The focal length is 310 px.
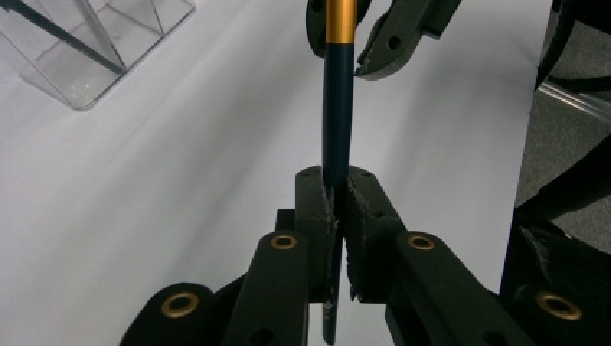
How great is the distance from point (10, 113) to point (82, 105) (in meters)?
0.04

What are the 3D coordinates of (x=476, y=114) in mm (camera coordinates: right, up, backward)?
(141, 49, -258)

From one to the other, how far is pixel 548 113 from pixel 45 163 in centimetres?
149.5

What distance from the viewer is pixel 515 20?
31.0cm

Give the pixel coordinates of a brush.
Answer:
(336, 123)

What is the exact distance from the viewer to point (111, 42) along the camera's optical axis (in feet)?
0.66

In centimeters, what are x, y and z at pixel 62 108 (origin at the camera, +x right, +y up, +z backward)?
(-16.5, 4.4, -21.1)

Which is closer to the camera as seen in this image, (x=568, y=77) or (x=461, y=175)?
(x=461, y=175)

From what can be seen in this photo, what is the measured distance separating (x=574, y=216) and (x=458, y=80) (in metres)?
1.10

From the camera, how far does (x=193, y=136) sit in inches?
8.52

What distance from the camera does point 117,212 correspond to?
0.626 feet

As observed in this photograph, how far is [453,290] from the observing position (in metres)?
0.05

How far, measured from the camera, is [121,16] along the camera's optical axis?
0.701 feet

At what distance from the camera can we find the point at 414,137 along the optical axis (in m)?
0.24

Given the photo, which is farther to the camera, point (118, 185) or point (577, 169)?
point (577, 169)

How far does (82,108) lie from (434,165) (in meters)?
0.25

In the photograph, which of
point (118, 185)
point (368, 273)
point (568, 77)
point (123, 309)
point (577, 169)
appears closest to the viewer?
point (368, 273)

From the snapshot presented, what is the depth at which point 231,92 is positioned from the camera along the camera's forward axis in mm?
233
